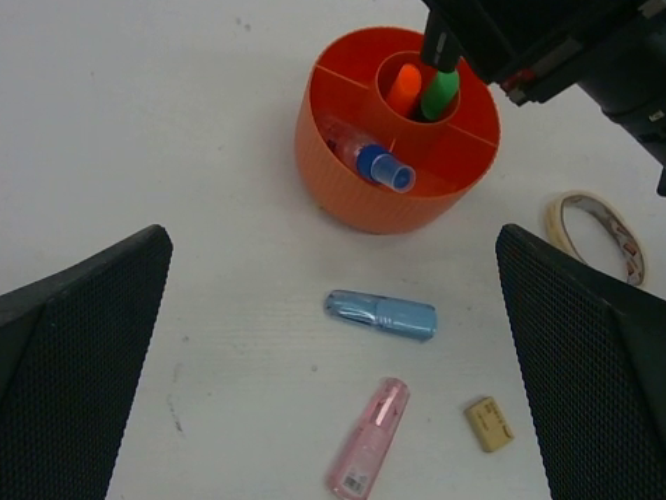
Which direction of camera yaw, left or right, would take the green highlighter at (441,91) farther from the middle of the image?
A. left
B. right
A
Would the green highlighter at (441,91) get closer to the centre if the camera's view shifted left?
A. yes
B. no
B
